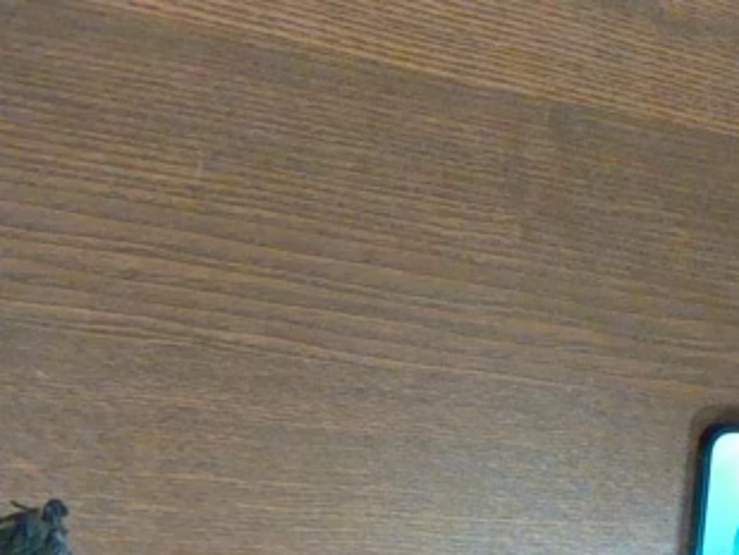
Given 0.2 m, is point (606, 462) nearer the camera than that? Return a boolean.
False
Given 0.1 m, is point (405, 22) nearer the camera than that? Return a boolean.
False
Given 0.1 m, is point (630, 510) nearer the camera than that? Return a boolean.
False
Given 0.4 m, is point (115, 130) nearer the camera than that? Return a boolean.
True
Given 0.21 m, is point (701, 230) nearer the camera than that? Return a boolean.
False
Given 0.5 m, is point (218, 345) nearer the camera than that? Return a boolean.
True
